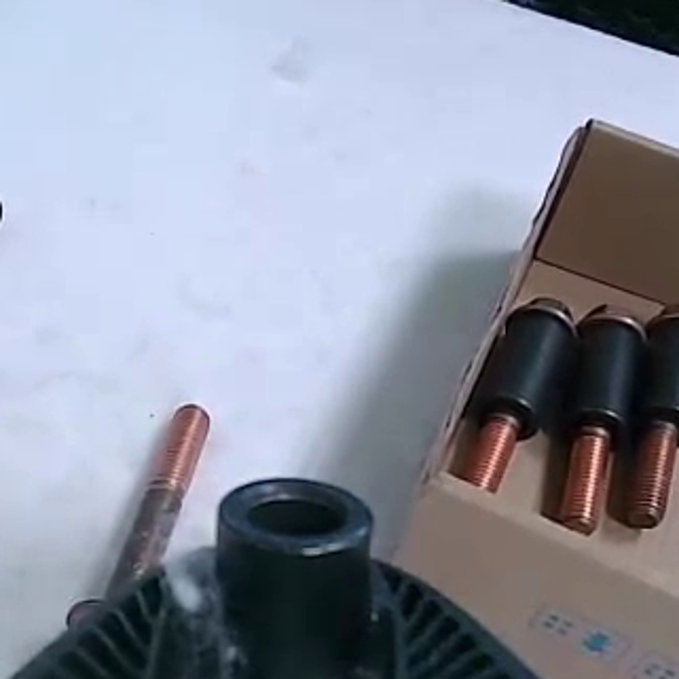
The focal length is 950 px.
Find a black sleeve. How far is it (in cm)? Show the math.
Location: (292, 658)
Opposite edges: (221, 629), (367, 642)
Size in pixels = sqrt((367 - 221)**2 + (642 - 629)**2) = 147 px
Physical size ~ 1.9 cm
Distance from the camera = focal length * physical size / size in pixels = 950 * 1.9 / 147 = 12.3 cm
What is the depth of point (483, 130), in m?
0.33
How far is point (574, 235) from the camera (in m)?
0.28
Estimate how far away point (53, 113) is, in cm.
30.7
